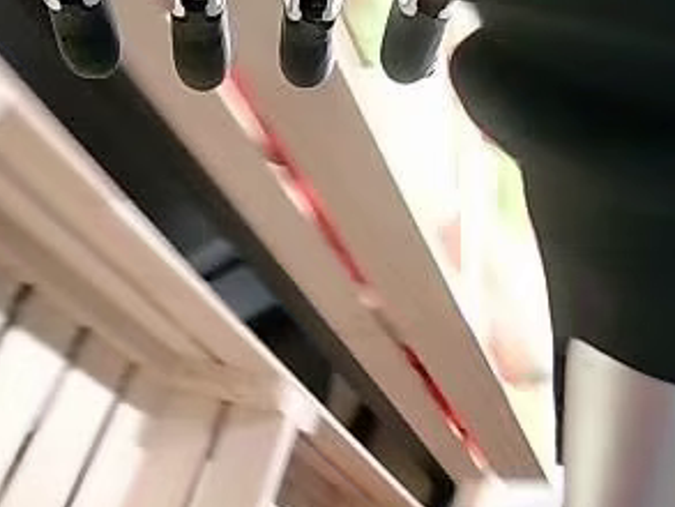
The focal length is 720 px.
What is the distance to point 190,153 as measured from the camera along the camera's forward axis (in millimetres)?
515

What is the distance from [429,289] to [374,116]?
0.680 feet

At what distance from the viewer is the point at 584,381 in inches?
3.22

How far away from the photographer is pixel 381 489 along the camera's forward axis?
2.939ft

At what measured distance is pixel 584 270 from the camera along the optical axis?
7.1 cm

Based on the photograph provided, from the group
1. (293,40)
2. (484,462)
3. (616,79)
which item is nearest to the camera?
(616,79)

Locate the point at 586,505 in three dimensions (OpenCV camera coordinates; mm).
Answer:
(29, 30, 92)

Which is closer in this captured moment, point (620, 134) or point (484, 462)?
point (620, 134)

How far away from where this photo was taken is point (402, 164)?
0.514m

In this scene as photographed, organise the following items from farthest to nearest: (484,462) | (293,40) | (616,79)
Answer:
(484,462) > (293,40) > (616,79)

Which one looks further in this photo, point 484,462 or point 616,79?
point 484,462

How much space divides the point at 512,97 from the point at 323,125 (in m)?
0.414

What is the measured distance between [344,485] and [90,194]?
1.845 feet

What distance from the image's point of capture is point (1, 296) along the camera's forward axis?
1.739 feet

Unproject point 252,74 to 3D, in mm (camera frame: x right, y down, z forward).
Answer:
(-53, -111, 441)

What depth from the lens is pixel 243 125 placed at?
1.571 ft

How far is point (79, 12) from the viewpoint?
153 mm

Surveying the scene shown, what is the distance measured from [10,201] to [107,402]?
21.0 cm

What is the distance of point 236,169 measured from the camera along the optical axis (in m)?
0.520

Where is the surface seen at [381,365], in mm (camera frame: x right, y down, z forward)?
(46, 120, 794)
